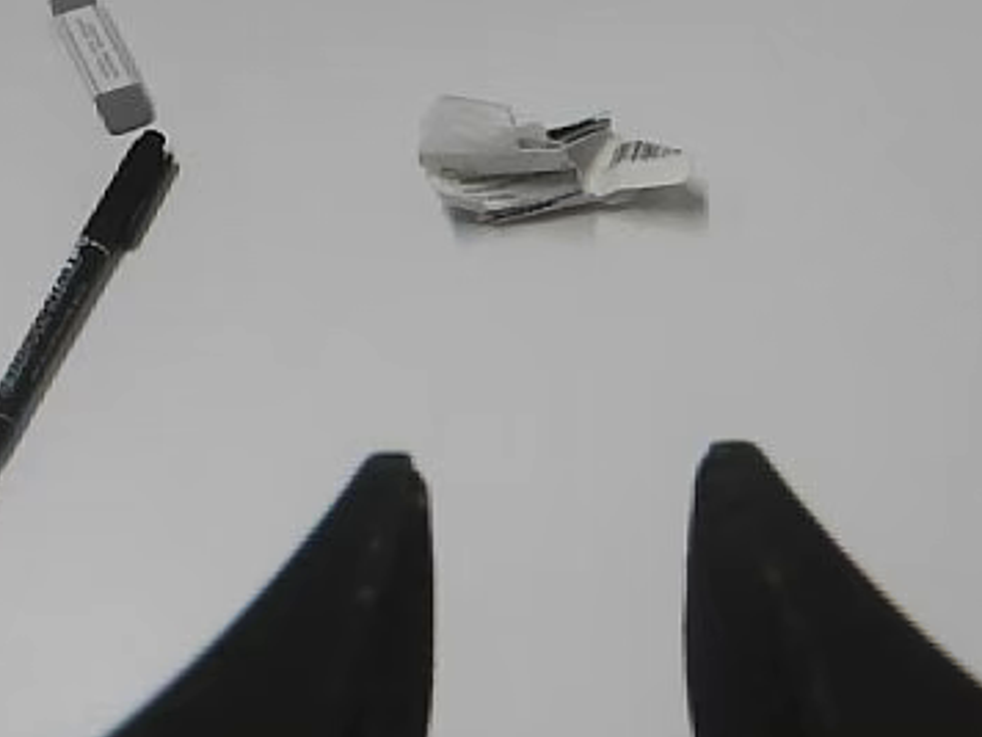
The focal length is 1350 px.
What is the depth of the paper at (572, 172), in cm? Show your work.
True size: about 7.9 cm
Endpoints: (421, 152), (673, 187)
Apparent size = sqrt((673 - 421)^2 + (187 - 152)^2) = 254 px
Depth = focal length * true size / apparent size = 1350 * 7.9 / 254 = 42.0 cm
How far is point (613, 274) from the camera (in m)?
0.407
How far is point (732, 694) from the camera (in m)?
0.101
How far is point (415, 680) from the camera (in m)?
0.105
